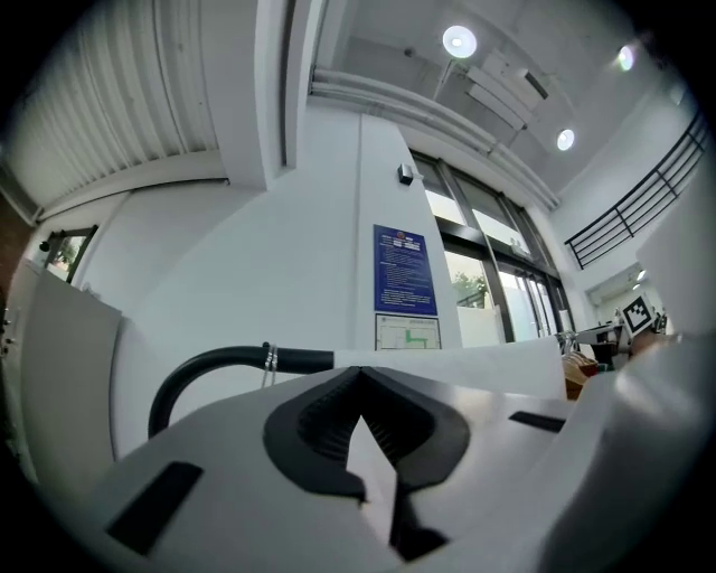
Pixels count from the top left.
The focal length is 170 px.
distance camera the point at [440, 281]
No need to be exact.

80 cm.

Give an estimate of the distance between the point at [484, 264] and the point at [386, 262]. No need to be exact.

142 cm.

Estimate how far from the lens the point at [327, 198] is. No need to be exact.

86 cm.

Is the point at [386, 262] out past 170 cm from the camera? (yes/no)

No.

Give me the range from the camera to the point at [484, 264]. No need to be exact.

152 cm.

